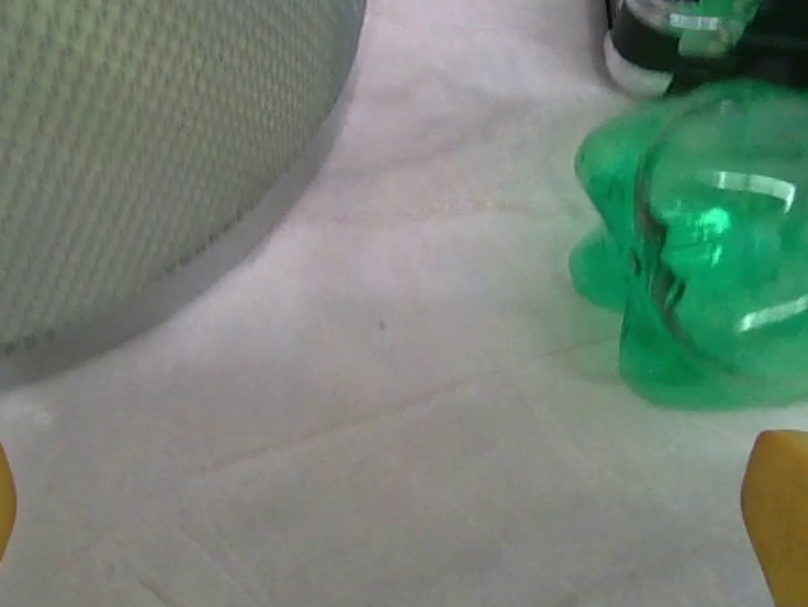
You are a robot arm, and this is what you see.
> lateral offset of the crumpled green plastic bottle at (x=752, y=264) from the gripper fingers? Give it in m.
0.061 m to the right.
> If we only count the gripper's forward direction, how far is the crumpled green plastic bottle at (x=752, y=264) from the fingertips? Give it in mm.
~33 mm.
